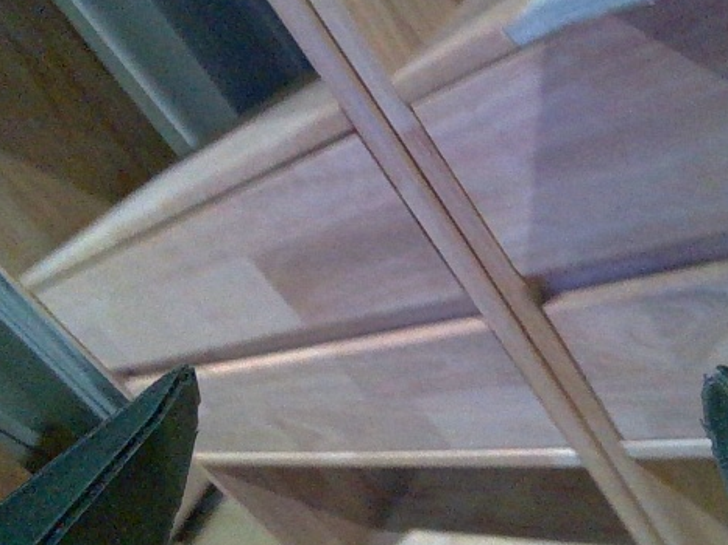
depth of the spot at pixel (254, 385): 61.4 centimetres.
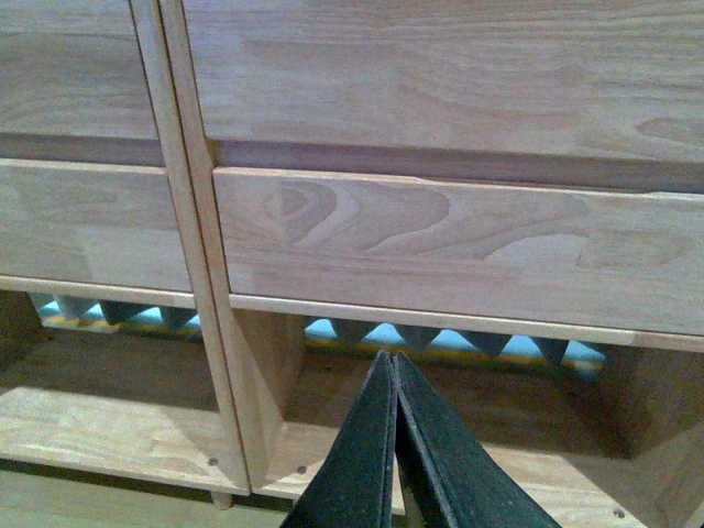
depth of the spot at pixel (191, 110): 34.7 centimetres.
